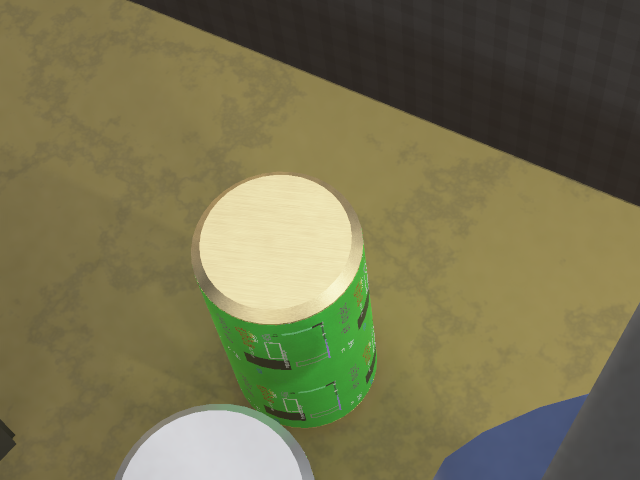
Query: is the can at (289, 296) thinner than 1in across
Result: no
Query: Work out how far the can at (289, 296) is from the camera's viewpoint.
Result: 16.7in
